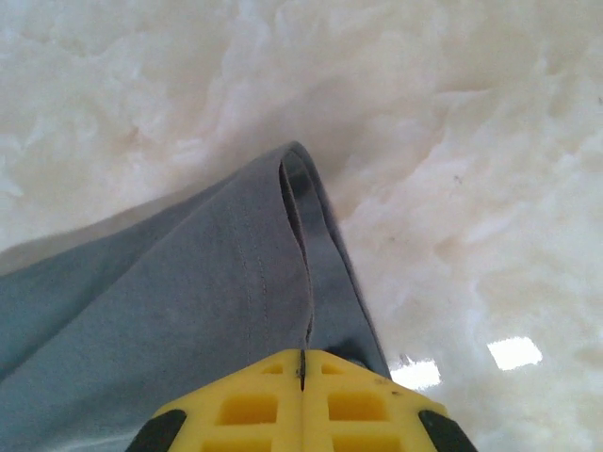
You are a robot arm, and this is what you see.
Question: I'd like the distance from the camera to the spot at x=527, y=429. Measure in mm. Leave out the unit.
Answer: 172

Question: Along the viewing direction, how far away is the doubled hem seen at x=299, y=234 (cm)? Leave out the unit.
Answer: 18.0

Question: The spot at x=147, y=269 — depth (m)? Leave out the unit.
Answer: 0.191

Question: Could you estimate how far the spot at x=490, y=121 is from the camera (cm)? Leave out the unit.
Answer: 15.9

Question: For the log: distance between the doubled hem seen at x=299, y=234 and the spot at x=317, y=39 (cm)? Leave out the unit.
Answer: 9.1

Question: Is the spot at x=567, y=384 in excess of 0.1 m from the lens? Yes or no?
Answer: yes

